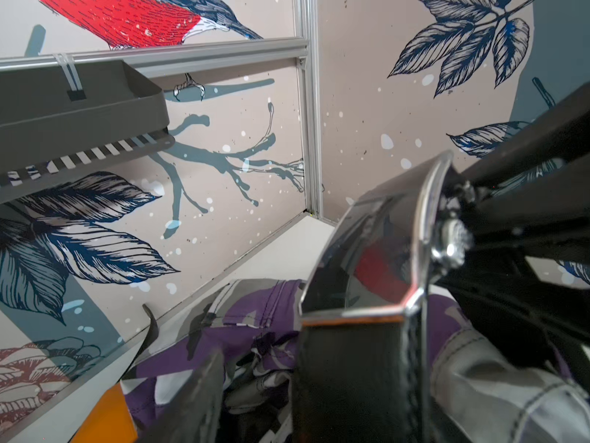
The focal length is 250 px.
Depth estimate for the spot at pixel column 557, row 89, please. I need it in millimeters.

About 331 mm.

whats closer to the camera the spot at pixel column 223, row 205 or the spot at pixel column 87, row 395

The spot at pixel column 87, row 395 is closer to the camera.

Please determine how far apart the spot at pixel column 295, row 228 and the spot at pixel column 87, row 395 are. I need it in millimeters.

513 mm

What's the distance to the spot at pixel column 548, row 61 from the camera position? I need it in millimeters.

It's 324 mm away.

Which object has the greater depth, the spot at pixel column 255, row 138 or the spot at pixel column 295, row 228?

The spot at pixel column 295, row 228 is farther.

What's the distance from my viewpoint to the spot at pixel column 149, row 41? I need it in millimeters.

Approximately 387 mm.

